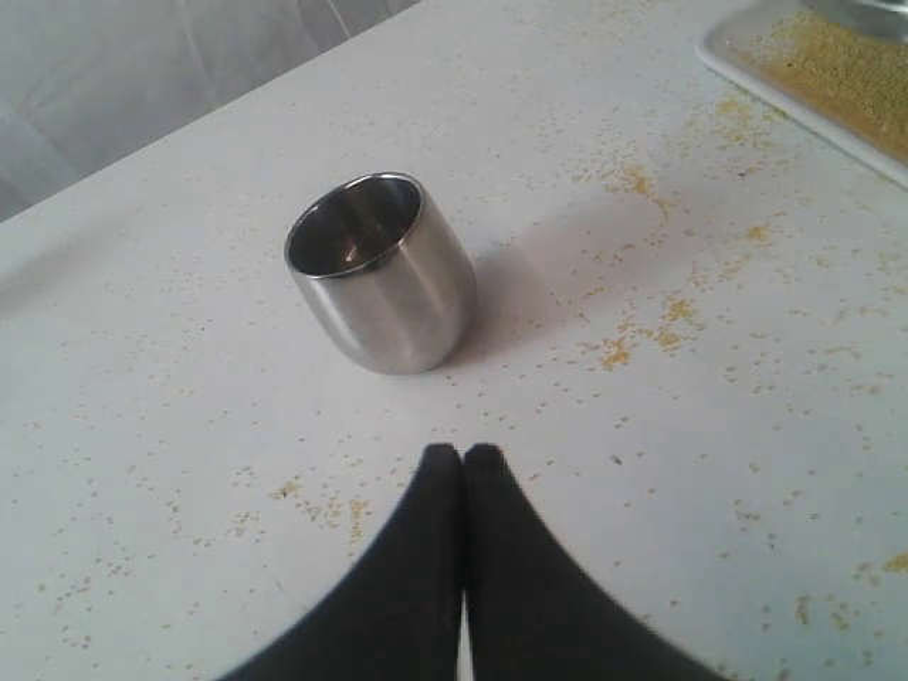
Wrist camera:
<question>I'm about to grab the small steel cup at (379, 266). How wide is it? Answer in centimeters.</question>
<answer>Around 6.9 centimeters</answer>
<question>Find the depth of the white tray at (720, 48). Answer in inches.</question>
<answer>Around 16.8 inches</answer>
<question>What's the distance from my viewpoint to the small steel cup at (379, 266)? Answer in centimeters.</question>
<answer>Around 27.8 centimeters</answer>
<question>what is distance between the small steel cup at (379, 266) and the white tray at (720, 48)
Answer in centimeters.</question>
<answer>Around 28.1 centimeters</answer>
